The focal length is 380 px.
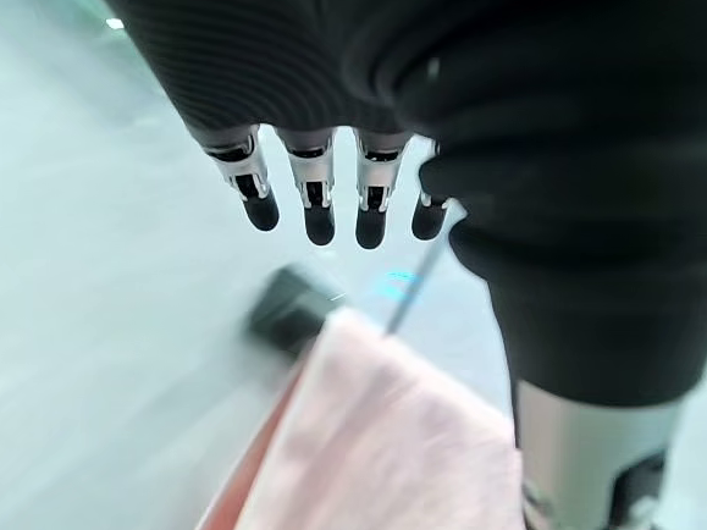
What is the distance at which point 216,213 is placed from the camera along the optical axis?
1.059 ft

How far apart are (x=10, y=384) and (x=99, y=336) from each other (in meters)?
0.057

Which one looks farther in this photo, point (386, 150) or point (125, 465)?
point (125, 465)

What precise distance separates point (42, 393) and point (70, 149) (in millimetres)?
173

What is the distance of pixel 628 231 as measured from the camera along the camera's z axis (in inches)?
2.05

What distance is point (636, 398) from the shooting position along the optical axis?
6.4 cm

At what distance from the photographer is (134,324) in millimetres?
283

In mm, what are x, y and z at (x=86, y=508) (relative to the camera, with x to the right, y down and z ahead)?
(-182, 166, 249)

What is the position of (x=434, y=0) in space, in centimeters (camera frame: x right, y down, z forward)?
(1.0, -3.3, 5.0)

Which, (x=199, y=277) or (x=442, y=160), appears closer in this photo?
(x=442, y=160)

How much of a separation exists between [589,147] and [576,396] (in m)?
0.043

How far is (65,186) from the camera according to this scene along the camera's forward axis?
0.280 m

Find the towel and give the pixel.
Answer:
[382, 467]

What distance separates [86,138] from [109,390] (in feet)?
0.606

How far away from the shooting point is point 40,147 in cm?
27.8

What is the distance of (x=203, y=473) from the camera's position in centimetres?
28.3

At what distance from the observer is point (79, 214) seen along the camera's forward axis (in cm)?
28.1
